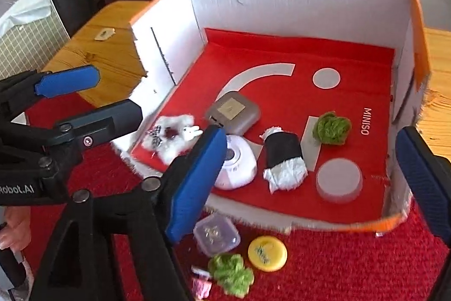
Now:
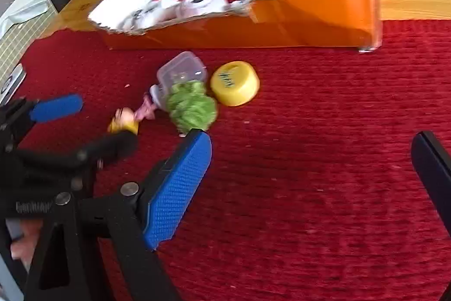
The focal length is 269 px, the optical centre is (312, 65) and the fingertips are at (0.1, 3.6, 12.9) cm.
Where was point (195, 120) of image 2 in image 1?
[238, 288]
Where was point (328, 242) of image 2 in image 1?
out of view
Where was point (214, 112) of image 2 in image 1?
[252, 279]
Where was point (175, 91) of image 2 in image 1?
[220, 266]
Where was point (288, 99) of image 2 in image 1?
[312, 272]
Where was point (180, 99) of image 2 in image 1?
[227, 275]
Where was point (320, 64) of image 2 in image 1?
[340, 244]
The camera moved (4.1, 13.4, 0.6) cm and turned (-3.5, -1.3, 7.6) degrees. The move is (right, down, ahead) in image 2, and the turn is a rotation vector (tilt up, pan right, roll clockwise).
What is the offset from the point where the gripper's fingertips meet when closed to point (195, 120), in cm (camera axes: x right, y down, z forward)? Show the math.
Match in image 1: (238, 288)
Lens distortion: too large to triangulate
Depth ≈ 15.3 cm
Right of the camera ≈ -7.3 cm
Down from the camera ≈ 3.4 cm
Offset = (right, down, depth) − fingertips = (-7.3, 3.4, 15.3) − (0.1, 3.6, 12.9) = (-7.4, -0.2, 2.4) cm
Between the fingers? no
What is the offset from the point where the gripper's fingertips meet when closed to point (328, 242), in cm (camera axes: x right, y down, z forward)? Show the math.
Match in image 1: out of view, so can't triangulate
Depth ≈ 11.0 cm
Right of the camera ≈ 0.7 cm
Down from the camera ≈ 8.6 cm
Offset = (right, down, depth) − fingertips = (0.7, 8.6, 11.0) − (0.1, 3.6, 12.9) = (0.6, 5.0, -1.9) cm
Between the fingers? no
